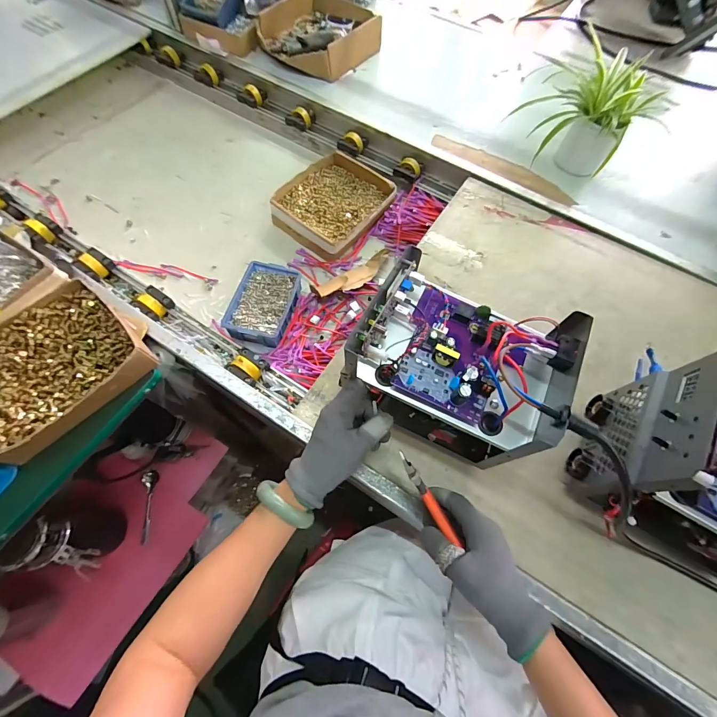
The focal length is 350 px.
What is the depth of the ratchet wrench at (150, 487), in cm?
79.8
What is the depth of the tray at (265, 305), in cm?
62.7
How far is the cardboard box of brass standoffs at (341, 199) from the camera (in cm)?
74.5
